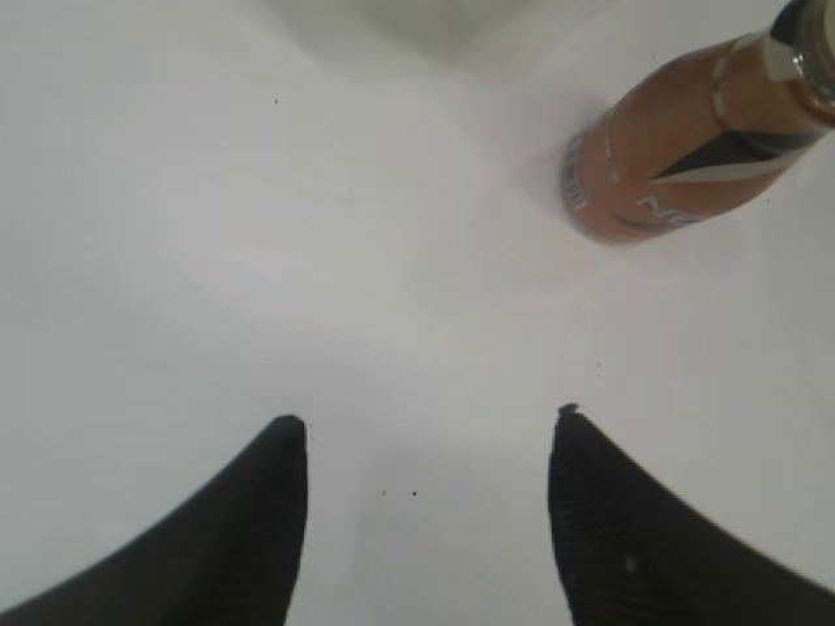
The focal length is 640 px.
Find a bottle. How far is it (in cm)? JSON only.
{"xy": [711, 129], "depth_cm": 19.0}
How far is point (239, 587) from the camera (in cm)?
8.0
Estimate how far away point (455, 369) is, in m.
0.28
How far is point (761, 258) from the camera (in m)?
0.30
